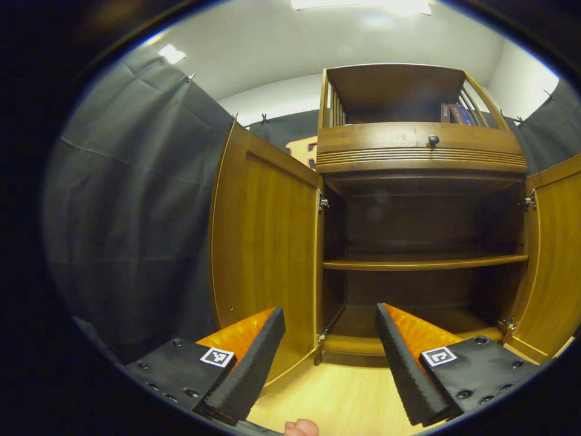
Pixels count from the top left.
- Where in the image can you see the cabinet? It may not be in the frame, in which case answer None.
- [424, 200]
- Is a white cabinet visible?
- No.
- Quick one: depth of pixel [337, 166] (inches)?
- 17.0 inches.
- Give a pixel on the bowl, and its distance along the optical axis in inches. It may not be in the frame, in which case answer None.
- None
